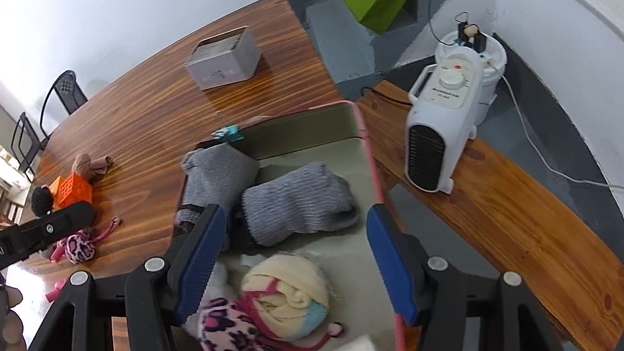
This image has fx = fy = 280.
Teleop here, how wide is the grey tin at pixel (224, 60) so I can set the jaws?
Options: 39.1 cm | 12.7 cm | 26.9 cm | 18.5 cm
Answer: 12.7 cm
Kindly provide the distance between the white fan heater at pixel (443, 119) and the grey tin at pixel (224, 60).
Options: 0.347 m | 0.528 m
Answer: 0.347 m
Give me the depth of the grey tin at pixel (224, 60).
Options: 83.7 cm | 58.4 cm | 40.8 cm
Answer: 40.8 cm
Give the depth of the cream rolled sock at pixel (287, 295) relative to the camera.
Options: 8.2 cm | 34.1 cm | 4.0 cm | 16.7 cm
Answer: 16.7 cm
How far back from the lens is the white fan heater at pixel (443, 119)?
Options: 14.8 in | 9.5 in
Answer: 14.8 in
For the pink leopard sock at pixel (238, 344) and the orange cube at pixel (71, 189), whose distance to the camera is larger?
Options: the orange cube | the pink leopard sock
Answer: the orange cube
